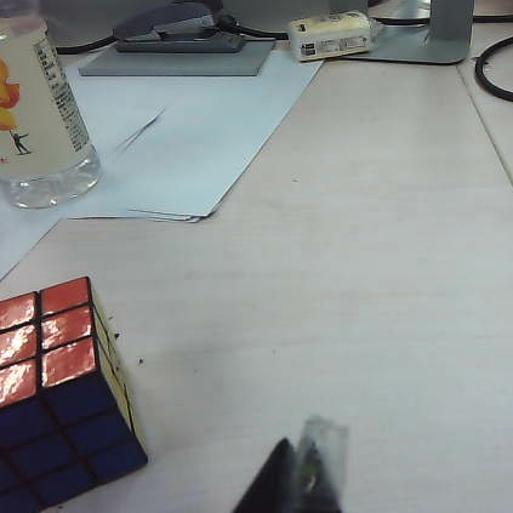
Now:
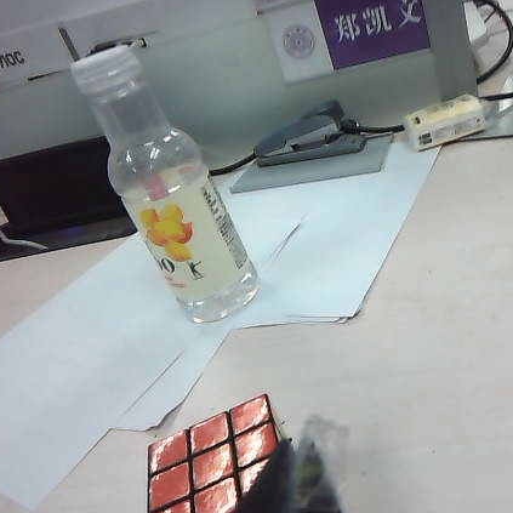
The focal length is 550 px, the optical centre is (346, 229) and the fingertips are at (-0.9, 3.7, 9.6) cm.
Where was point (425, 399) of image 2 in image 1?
[273, 302]
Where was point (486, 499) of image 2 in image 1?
[322, 397]
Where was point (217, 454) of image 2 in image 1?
[17, 335]
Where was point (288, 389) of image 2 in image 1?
[121, 285]
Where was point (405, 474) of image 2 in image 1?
[241, 372]
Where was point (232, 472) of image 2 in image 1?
[34, 355]
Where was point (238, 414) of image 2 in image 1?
[50, 295]
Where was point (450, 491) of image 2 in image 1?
[286, 390]
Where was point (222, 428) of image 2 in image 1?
[27, 309]
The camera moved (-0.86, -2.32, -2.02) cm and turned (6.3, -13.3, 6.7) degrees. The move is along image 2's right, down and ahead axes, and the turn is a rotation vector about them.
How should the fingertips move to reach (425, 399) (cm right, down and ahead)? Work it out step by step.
Same point in image 1: (273, 302)
Lens distortion: small
Without the rotation = (273, 302) rotated by (-6.3, 13.3, -6.7) degrees = (414, 365)
Parallax in y = 365 - 399 = -34 px
Pixels from centre = 365 - 229 = 136 px
Depth = (focal length × move down - pixels from centre × move ahead) / parallax = (550 × (-2.32) - 136 × (-2.02)) / (-34) = (-1276 - (-274.72)) / (-34) = -1001.28 / (-34) = 29.4 cm
Right of the camera = (x - centre x) × depth / focal length = (425 - 346) × 29.4 / 550 = 4.2 cm
Down from the camera = (y - centre y) × depth / focal length = (399 - 229) × 29.4 / 550 = 9.1 cm
From the fingertips = (right, down, depth) - fingertips = (4.2, 9.1, 29.4) - (-0.9, 3.7, 9.6) = (5.1, 5.4, 19.8) cm
Is that point where the fingertips would close? no
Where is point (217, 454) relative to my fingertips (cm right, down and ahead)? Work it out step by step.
Same point in image 1: (17, 335)
Lens distortion: small
Without the rotation = (17, 335) rotated by (-6.3, 13.3, -6.7) degrees = (181, 414)
Parallax in y = 414 - 454 = -40 px
Pixels from centre = 414 - 229 = 185 px
Depth = (focal length × move down - pixels from centre × move ahead) / parallax = (550 × (-2.32) - 185 × (-2.02)) / (-40) = (-1276 - (-373.7)) / (-40) = -902.3 / (-40) = 22.6 cm
Right of the camera = (x - centre x) × depth / focal length = (217 - 346) × 22.6 / 550 = -5.3 cm
Down from the camera = (y - centre y) × depth / focal length = (454 - 229) × 22.6 / 550 = 9.2 cm
From the fingertips = (right, down, depth) - fingertips = (-5.3, 9.2, 22.6) - (-0.9, 3.7, 9.6) = (-4.4, 5.5, 13.0) cm
Is that point where the fingertips would close? no
